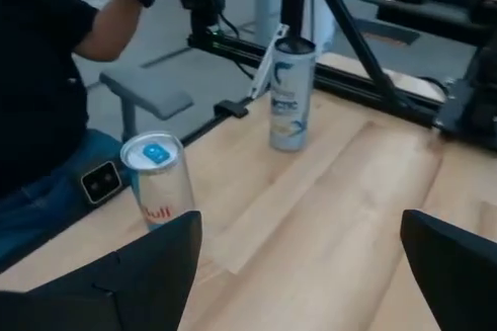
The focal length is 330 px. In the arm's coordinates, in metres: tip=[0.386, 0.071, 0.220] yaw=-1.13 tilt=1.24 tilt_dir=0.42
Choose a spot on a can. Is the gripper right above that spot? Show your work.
Can: pixel (152, 154)
Where the gripper would land: below the picture
Error right in the picture ≈ -0.109 m
Error up in the picture ≈ 0.150 m
Picture right, in the arm's axes = (cos(yaw), sin(yaw)) = (cos(-1.13), sin(-1.13)) = (0.427, -0.904)
Picture up, in the arm's axes = (-sin(yaw), cos(yaw)) = (0.904, 0.427)
Move = error right × picture right + error up × picture up = -0.109 × (0.427, -0.904) + 0.150 × (0.904, 0.427) = (0.089, 0.163) m
Target = tip + move = (0.386, 0.071) + (0.089, 0.163) = (0.475, 0.234) m
Distance to move = √(0.089² + 0.163²) = 0.186 m
Lined up (within 0.02 m)? 0.186 ≥ 0.02, so no
